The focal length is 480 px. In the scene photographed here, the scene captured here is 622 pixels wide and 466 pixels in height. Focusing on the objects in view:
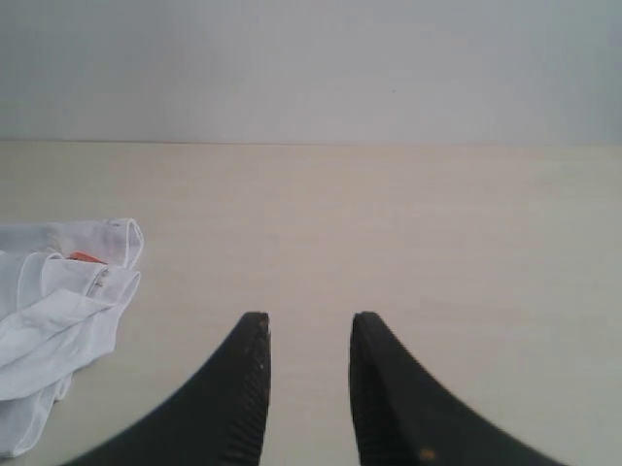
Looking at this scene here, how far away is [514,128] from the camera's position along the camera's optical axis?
0.663 meters

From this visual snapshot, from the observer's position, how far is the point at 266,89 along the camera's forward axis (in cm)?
65.1

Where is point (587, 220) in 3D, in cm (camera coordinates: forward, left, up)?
(52.8, -30.4, -0.7)

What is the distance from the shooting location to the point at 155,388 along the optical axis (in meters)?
0.340

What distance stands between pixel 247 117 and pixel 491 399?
0.481 meters

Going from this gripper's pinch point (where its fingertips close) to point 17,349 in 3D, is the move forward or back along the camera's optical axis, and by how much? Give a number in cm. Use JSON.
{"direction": "forward", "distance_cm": 19.5}

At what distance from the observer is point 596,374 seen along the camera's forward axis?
356 mm

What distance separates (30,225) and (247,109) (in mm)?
318

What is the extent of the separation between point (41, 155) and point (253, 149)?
0.287m

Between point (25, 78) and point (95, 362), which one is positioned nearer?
point (95, 362)

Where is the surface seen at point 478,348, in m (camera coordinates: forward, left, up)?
(0.377, -0.132, -0.105)

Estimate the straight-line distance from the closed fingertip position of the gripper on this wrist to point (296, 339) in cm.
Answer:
26.8

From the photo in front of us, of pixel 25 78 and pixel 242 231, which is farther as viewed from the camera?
pixel 25 78

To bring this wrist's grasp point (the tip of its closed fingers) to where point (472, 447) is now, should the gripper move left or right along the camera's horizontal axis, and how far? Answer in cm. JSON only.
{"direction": "right", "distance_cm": 2.0}

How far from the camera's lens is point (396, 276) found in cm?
44.8

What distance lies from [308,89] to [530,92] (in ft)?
0.954

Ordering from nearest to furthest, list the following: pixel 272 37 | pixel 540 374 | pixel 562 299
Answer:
1. pixel 540 374
2. pixel 562 299
3. pixel 272 37

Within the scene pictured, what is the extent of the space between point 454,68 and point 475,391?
42.4 cm

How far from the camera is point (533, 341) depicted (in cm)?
38.2

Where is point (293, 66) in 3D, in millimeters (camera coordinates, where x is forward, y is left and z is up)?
(630, 20, 194)

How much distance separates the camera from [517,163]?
0.641 metres

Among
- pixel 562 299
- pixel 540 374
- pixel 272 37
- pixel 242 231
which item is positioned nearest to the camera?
pixel 540 374

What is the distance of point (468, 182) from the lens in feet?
1.972

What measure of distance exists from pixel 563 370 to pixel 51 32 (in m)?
0.681

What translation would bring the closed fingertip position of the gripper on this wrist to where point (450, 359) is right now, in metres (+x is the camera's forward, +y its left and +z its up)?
(0.247, -0.106, -0.077)

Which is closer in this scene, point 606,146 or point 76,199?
point 76,199

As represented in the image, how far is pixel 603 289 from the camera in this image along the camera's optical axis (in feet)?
1.428
